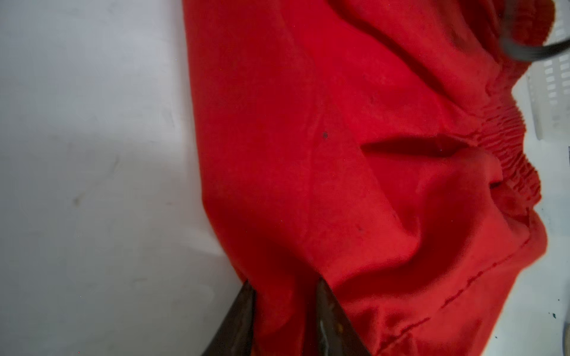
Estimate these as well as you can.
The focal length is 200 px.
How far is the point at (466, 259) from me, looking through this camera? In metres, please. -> 0.128
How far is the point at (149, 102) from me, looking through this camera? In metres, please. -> 0.073
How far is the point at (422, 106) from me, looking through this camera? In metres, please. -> 0.134
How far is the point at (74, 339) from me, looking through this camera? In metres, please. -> 0.063
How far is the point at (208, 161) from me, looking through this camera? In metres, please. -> 0.079
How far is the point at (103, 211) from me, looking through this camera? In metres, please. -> 0.068
